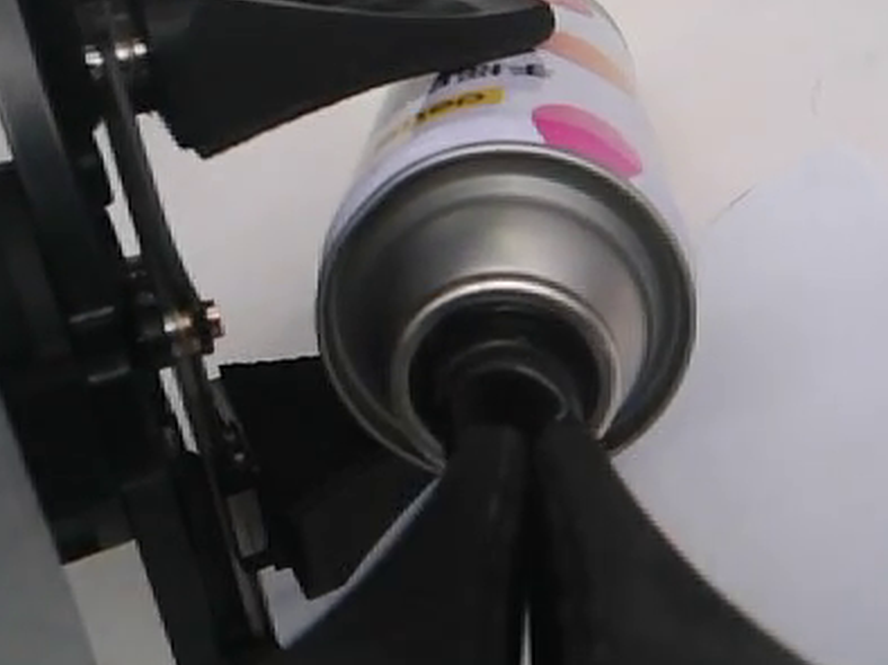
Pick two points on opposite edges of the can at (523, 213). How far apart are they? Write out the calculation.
True size ≈ 5.0 cm
Opposite edges: (331, 233), (671, 199)
Size in pixels = √((671 - 331)² + (233 - 199)²) = 342 px
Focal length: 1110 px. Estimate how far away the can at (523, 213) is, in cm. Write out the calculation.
Depth = focal length · true size / size in pixels = 1110 · 5.0 / 342 = 16.2 cm
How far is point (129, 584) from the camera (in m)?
0.356
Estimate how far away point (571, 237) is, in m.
0.153
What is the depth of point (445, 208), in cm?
15.5
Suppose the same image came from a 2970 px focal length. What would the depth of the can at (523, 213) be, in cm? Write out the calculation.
Depth = focal length · true size / size in pixels = 2970 · 5.0 / 342 = 43.4 cm
